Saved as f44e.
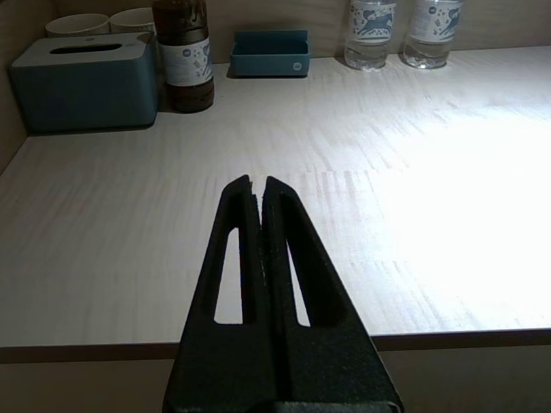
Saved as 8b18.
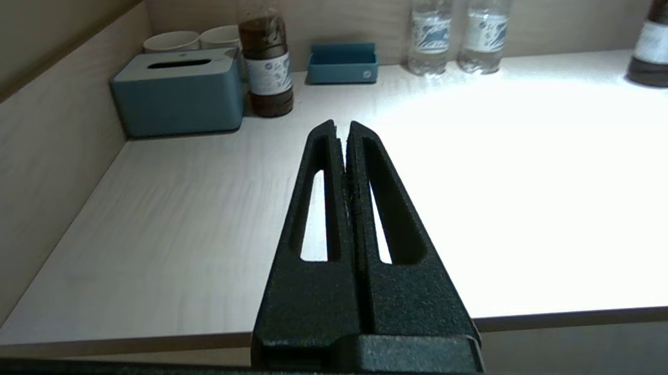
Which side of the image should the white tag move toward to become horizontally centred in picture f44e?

right

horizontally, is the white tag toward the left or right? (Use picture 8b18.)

right

